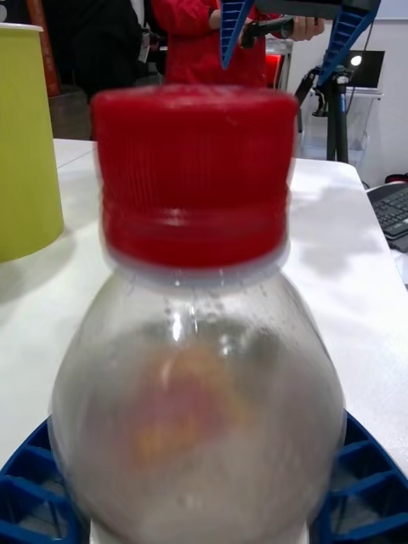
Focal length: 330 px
nearer of the spot at pixel (365, 65) and the spot at pixel (31, 212) ... spot at pixel (31, 212)
the spot at pixel (319, 319) depth (from camera) (centimetres) ... 31.4
measured depth of the spot at pixel (322, 157) (centimetres) ... 237.3
lens-to-spot at pixel (294, 282) distance (centimetres) ... 36.2
depth to the spot at pixel (371, 395) (centimetres) ... 24.6
the spot at pixel (43, 156) distance from lens (centimetres) ... 37.5
d(the spot at pixel (294, 282), the spot at pixel (43, 156)) (centimetres) ... 31.3
